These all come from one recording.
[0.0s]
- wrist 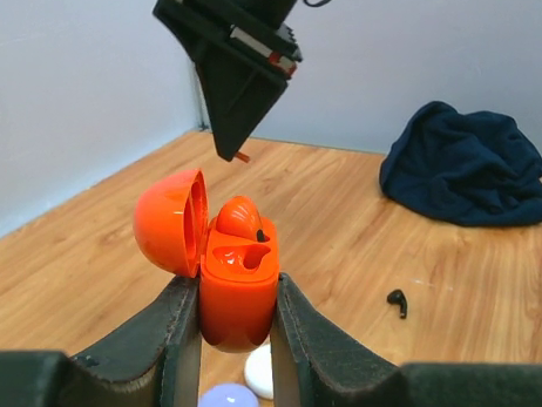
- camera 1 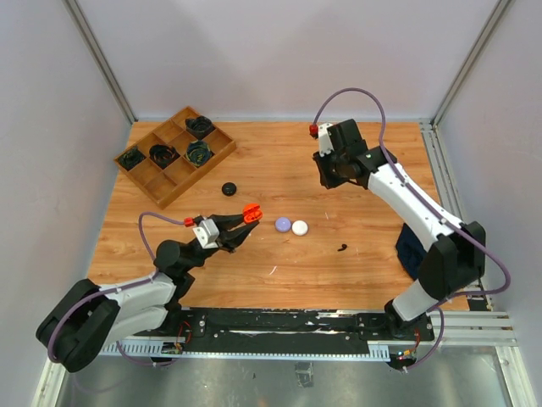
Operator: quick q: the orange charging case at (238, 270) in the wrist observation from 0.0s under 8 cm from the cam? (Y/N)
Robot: N
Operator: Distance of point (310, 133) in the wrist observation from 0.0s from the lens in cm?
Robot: 91.0 cm
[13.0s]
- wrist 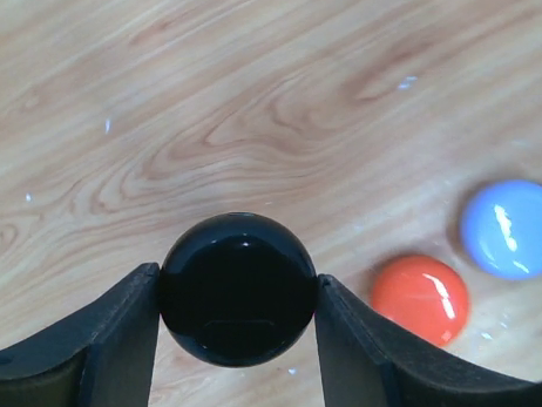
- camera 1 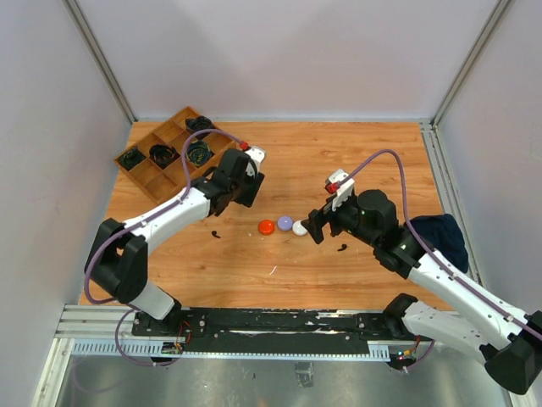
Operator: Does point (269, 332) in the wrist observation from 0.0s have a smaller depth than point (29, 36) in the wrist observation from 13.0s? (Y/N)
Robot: Y
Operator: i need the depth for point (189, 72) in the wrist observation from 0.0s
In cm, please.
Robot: 95.1 cm
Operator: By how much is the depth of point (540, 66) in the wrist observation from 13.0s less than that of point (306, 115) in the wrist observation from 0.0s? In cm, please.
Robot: 65.1 cm
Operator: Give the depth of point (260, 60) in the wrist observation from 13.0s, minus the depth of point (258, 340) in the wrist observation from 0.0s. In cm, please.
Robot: 13.5 cm
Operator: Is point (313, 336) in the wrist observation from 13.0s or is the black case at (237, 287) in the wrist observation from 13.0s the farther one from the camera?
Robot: point (313, 336) in the wrist observation from 13.0s
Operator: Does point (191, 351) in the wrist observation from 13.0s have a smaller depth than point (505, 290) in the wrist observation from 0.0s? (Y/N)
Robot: Y
